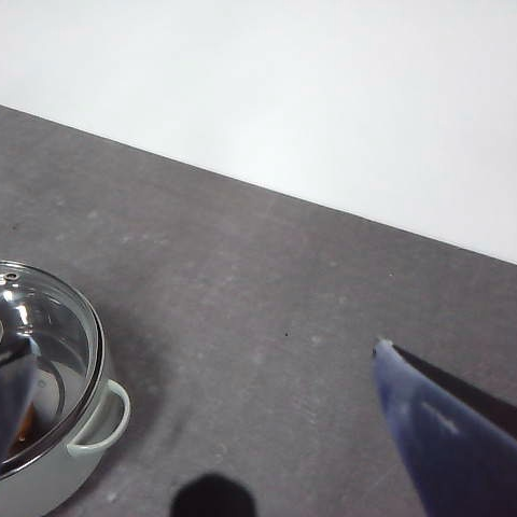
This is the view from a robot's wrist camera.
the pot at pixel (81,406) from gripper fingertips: 343 millimetres
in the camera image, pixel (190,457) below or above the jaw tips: below
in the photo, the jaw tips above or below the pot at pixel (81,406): above
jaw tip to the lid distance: 448 millimetres
